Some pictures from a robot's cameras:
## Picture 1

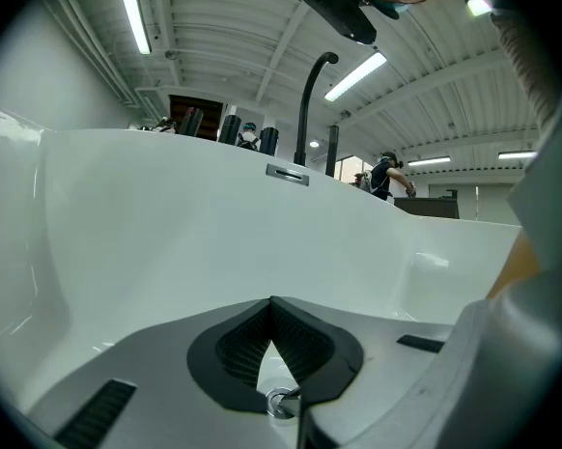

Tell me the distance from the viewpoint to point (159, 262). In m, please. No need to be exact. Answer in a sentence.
As far as I can tell, point (159, 262) is 0.22 meters from the camera.
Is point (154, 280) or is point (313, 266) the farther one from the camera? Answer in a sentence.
Of point (154, 280) and point (313, 266), the one sitting further away is point (313, 266).
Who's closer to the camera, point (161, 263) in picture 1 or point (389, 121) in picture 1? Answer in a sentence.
Measured from the camera, the closer of point (161, 263) in picture 1 and point (389, 121) in picture 1 is point (161, 263) in picture 1.
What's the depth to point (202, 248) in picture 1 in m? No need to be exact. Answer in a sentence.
Measured from the camera, point (202, 248) in picture 1 is 0.26 meters away.
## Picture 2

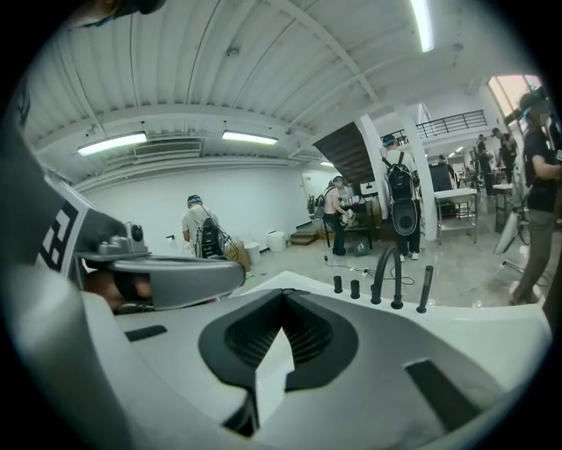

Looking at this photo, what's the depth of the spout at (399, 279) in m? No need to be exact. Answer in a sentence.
The camera sees the spout at (399, 279) at a depth of 0.39 meters.
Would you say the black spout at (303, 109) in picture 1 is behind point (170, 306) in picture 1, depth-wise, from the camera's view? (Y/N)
Y
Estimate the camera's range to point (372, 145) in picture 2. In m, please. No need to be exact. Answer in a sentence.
The estimated depth of point (372, 145) in picture 2 from the camera is 2.30 meters.
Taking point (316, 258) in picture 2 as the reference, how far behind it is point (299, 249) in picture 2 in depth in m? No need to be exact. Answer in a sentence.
Relative to the camera, point (299, 249) in picture 2 is deeper than point (316, 258) in picture 2 by 0.66 meters.
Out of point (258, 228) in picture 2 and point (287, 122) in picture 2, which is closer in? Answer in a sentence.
Of point (287, 122) in picture 2 and point (258, 228) in picture 2, the one nearer the lens is point (287, 122) in picture 2.
